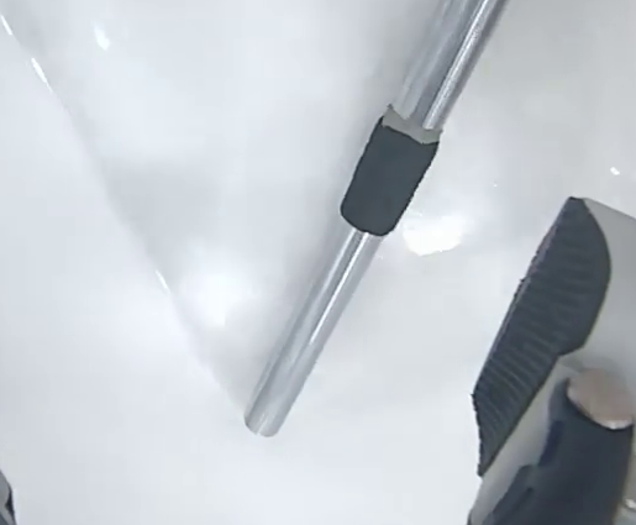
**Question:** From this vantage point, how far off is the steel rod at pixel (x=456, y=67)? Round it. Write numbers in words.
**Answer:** sixteen centimetres

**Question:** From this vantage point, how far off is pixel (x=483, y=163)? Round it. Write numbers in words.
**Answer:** nineteen centimetres

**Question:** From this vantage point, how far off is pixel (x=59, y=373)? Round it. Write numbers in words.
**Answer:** twenty-four centimetres

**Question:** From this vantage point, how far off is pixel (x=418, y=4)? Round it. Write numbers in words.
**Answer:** sixteen centimetres

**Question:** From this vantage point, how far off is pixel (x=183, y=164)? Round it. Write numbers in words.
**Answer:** nineteen centimetres

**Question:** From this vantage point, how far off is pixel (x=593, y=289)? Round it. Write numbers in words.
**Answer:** nine centimetres

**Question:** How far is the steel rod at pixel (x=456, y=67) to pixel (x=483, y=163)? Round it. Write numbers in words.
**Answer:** four centimetres

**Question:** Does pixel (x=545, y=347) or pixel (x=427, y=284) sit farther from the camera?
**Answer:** pixel (x=427, y=284)

